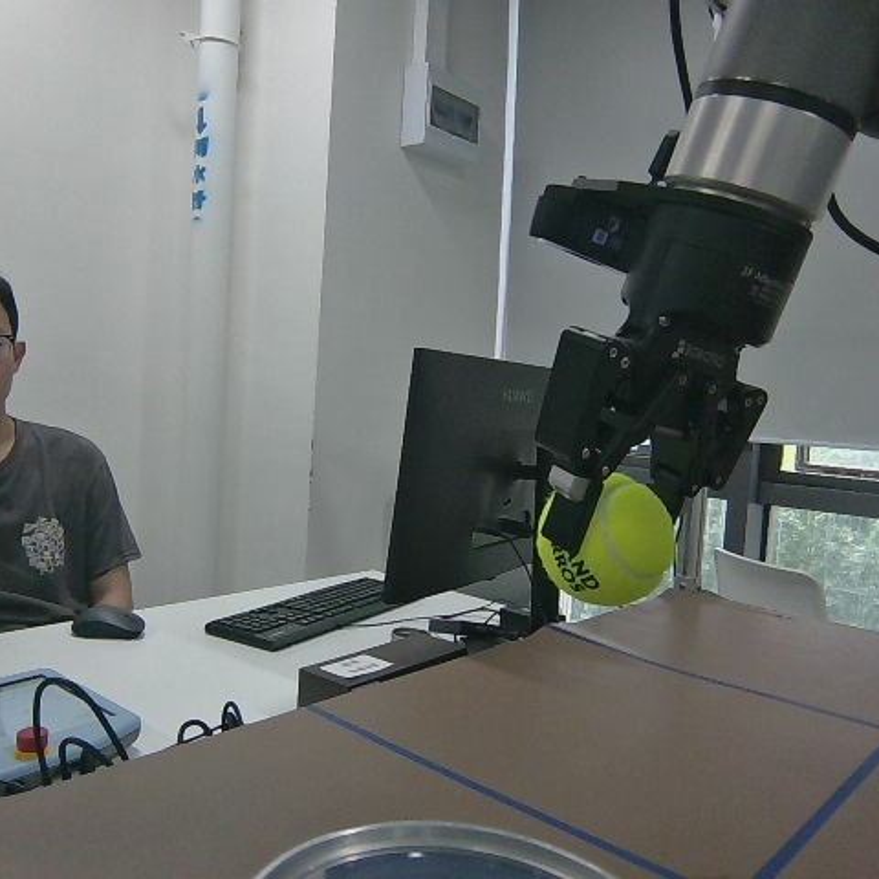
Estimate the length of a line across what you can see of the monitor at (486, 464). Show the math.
Physical size ≈ 31.2 cm
Endpoints: (472, 583), (500, 361)
Size in pixels = √((500 − 472)² + (583 − 361)²) = 224 px
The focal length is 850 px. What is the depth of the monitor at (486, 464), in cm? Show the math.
Depth = focal length × physical size / size in pixels = 850 × 31.2 / 224 = 118.4 cm
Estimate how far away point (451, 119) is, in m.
2.661
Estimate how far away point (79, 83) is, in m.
2.387
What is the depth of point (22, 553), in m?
1.473
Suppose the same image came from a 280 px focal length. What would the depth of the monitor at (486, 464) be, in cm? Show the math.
Depth = focal length × physical size / size in pixels = 280 × 31.2 / 224 = 39.0 cm
